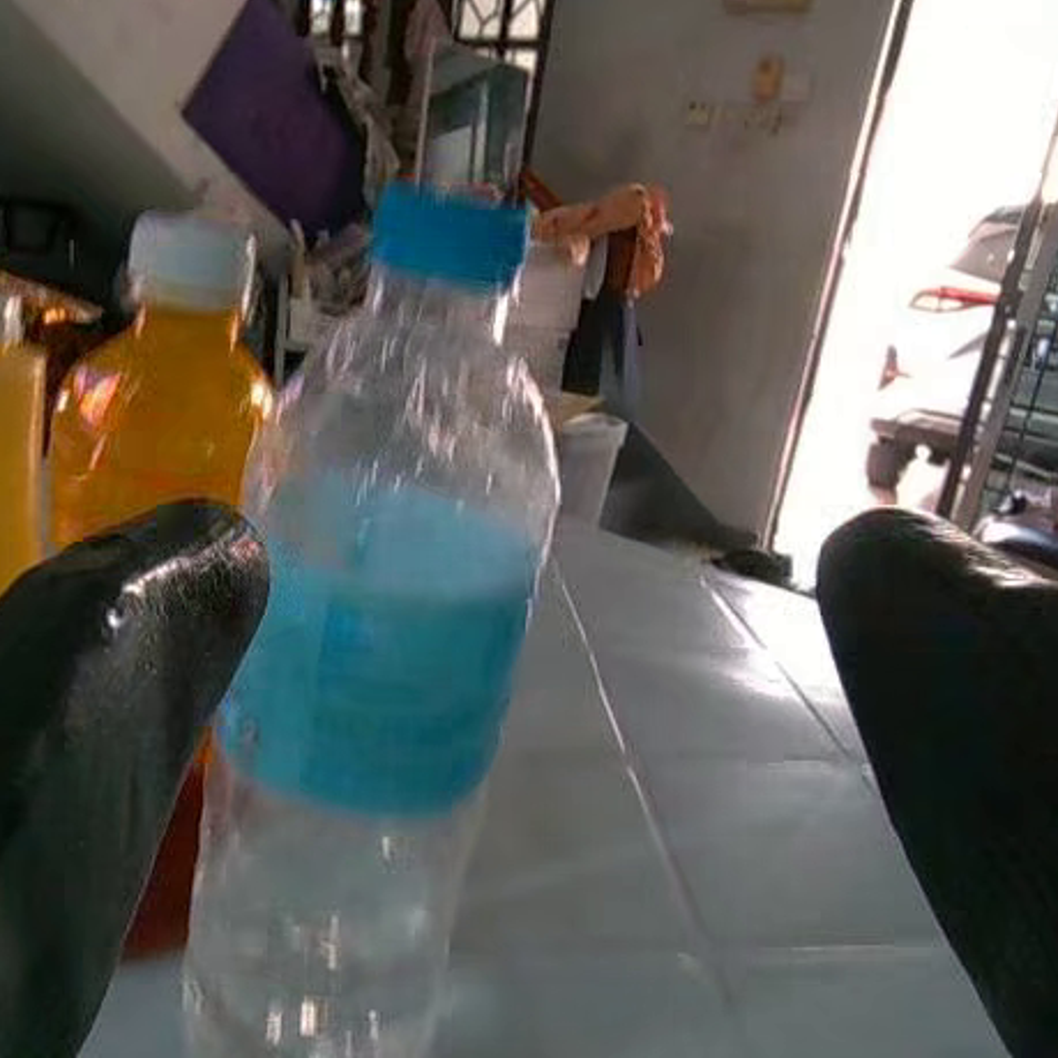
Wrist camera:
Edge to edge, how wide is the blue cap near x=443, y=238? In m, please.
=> 0.015 metres
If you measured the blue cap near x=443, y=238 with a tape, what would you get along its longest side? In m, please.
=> 0.029 metres
